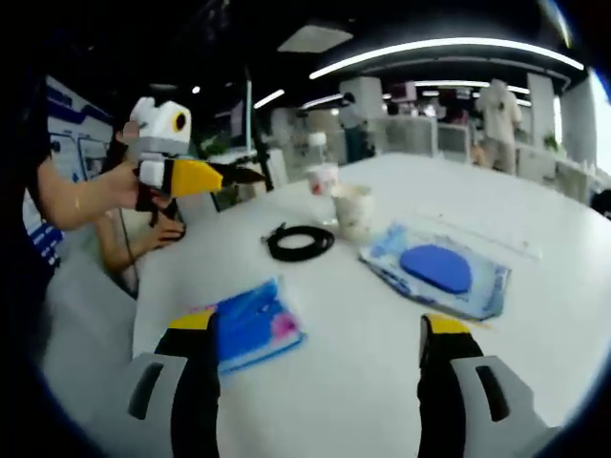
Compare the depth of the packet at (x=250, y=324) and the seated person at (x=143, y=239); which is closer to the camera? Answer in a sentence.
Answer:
From the camera's viewpoint, the closer of the packet at (x=250, y=324) and the seated person at (x=143, y=239) is the packet.
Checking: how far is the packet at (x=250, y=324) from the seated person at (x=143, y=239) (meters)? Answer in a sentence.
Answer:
Measured in 3D, the distance from the packet at (x=250, y=324) to the seated person at (x=143, y=239) is 0.474 m.
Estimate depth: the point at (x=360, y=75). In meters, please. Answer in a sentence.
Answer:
The range from the camera to the point at (x=360, y=75) is 4.160 m.
